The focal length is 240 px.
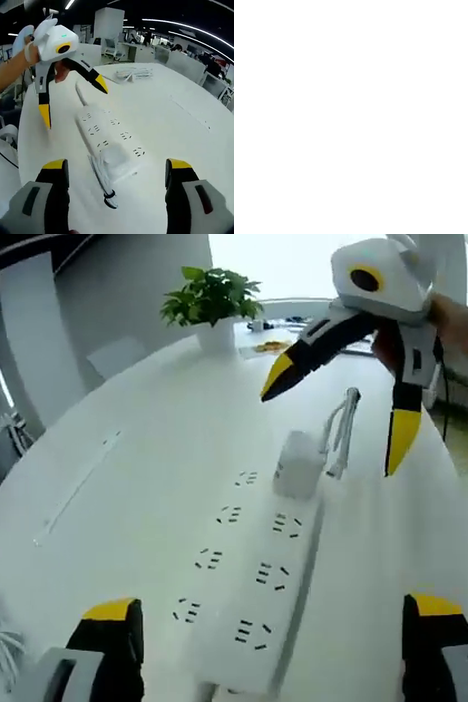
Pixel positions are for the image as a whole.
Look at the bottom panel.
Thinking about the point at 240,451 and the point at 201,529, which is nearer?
the point at 201,529

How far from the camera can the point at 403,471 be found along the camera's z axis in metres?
0.226

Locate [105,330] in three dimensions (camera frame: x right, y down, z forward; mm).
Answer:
(-1415, -1481, 1929)

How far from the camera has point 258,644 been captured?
122 millimetres

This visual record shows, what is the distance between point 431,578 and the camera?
0.432 feet

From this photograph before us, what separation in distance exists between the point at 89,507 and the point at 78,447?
248mm

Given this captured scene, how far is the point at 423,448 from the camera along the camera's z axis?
0.249 metres

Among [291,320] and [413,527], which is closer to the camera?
[413,527]

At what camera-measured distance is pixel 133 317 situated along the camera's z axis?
6.420 feet

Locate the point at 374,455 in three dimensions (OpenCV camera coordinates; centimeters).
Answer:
(17.4, -2.0, 25.7)

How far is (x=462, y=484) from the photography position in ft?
0.622

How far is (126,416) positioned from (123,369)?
2.766 ft

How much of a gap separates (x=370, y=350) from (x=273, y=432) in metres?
0.527

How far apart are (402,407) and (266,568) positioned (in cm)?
16.4

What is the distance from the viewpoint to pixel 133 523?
9.98 inches

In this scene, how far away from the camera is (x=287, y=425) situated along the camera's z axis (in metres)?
0.335

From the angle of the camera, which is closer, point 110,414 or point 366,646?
point 366,646
